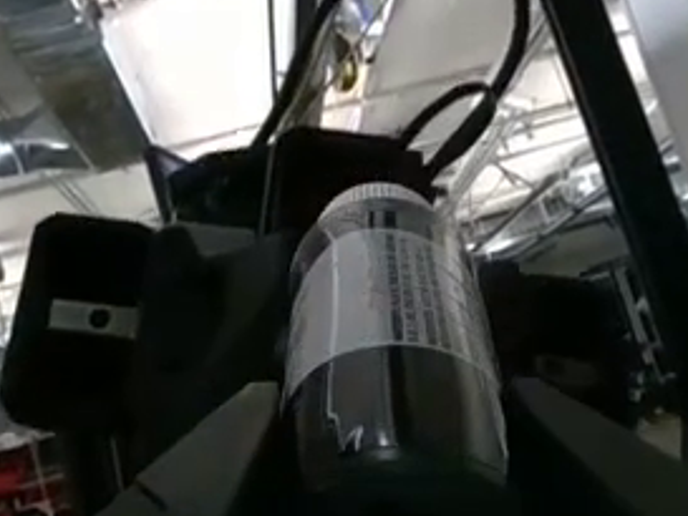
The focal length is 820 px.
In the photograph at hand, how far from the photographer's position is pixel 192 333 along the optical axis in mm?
223

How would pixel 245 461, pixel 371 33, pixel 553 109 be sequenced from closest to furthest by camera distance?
1. pixel 245 461
2. pixel 371 33
3. pixel 553 109

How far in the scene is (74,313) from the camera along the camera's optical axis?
236mm

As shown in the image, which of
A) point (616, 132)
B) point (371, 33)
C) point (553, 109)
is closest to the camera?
point (616, 132)

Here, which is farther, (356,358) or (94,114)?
(94,114)

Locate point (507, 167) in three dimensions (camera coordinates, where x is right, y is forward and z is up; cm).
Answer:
(98.1, 494.3, 54.4)

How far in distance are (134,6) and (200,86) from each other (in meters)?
0.79

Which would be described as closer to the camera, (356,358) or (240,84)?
(356,358)

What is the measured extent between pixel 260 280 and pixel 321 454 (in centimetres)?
10.0

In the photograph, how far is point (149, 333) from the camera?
224 millimetres

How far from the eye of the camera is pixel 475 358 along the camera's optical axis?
10.1cm

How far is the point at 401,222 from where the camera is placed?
5.06 inches

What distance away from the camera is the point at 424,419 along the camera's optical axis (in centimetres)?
8.6

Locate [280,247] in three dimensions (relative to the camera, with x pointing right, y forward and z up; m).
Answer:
(-0.014, 0.177, 0.002)

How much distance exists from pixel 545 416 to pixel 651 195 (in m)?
0.54

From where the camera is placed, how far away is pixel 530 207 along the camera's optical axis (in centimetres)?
489.8

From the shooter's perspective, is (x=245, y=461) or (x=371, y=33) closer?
(x=245, y=461)

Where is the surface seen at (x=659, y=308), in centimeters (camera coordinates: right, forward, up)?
(22.1, 57.8, -3.6)

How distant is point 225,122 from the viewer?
4.36 meters

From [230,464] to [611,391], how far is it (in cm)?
20.5

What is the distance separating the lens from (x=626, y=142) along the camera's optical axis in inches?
23.53

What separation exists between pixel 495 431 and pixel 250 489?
0.096 feet

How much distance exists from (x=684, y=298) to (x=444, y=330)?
1.726 feet
